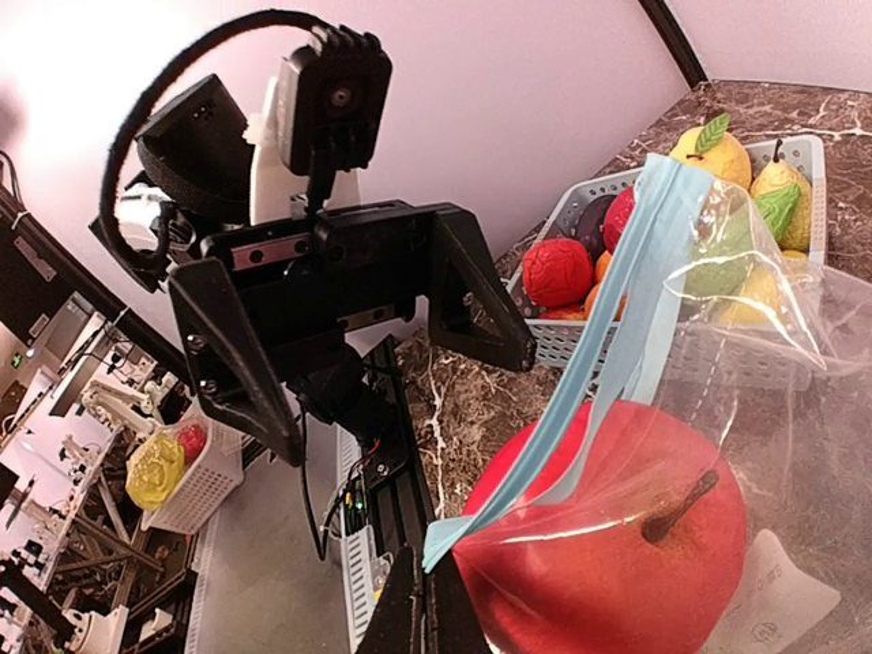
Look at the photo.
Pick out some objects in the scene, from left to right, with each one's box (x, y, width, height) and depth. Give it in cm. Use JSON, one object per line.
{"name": "yellow plastic bag", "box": [125, 432, 60, 79], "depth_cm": 70.8}
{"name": "white plastic basket", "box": [142, 417, 102, 117], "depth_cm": 75.6}
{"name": "red fruit", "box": [178, 424, 29, 41], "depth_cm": 76.3}
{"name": "gray plastic basket", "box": [507, 135, 320, 252], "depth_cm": 39.9}
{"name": "red fruit", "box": [522, 238, 72, 70], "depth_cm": 39.9}
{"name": "red apple", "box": [538, 304, 48, 18], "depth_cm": 40.4}
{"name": "dark purple fruit", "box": [575, 195, 41, 67], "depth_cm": 44.5}
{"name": "orange fruit", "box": [595, 251, 18, 32], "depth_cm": 39.2}
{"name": "red fruit", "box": [604, 187, 31, 66], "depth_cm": 33.0}
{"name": "yellow fruit", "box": [670, 127, 82, 64], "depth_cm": 29.7}
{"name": "yellow fruit", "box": [749, 140, 63, 112], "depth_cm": 28.0}

